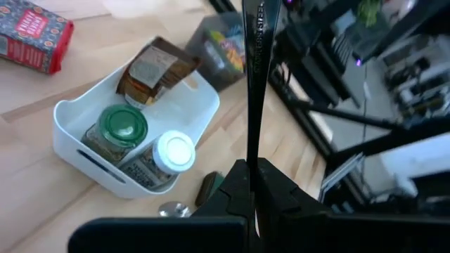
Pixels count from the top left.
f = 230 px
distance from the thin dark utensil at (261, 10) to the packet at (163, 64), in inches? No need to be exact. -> 10
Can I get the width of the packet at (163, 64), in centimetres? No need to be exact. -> 6
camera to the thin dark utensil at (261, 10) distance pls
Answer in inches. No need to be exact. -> 3
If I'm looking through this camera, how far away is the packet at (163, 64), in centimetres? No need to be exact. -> 30
